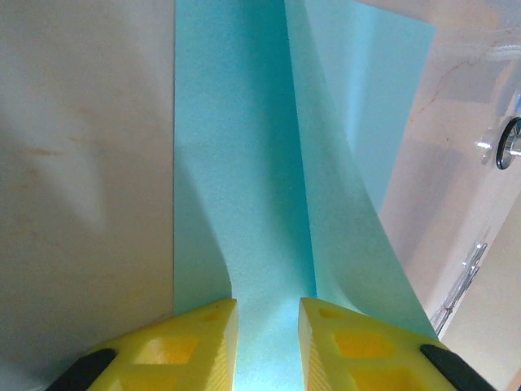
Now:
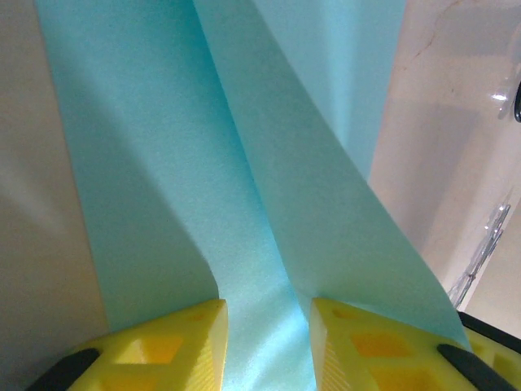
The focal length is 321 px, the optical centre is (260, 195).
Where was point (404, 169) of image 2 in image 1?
[403, 204]
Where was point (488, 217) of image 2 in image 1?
[467, 253]
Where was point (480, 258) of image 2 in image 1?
[457, 293]
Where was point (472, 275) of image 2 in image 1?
[449, 309]
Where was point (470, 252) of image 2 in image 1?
[449, 285]
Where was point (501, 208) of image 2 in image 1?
[478, 245]
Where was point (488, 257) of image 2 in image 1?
[464, 292]
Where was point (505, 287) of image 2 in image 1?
[479, 323]
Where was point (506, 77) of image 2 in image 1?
[490, 129]
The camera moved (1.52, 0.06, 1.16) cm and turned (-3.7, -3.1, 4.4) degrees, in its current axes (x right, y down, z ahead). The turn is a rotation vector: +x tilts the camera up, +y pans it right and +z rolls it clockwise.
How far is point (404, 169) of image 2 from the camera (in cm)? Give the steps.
In image 1: (403, 204)
Lens distortion: small
Corrected for the turn = (403, 204) rotated by (3.7, 3.1, -4.4) degrees = (424, 171)
Disparity in x = 424 - 404 = 20 px
Pixels from centre = 424 - 260 = 164 px
Depth = (focal length × move right - pixels from centre × move ahead) / disparity = (321 × 1.52 - 164 × 1.16) / 20 = (487.92 - 190.24) / 20 = 297.68 / 20 = 14.9 cm
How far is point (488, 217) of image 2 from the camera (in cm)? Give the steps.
In image 1: (467, 253)
Lens distortion: small
Corrected for the turn = (467, 253) rotated by (3.7, 3.1, -4.4) degrees = (494, 216)
Disparity in x = 494 - 488 = 6 px, too small to triangulate
Depth ≈ 36.9 cm
